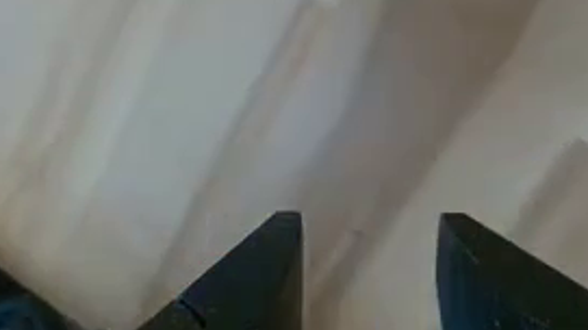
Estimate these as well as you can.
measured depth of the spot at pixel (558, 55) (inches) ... 8.5
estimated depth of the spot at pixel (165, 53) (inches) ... 10.2
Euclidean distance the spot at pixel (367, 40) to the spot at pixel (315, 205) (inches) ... 2.5
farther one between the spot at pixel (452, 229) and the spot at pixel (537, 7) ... spot at pixel (537, 7)
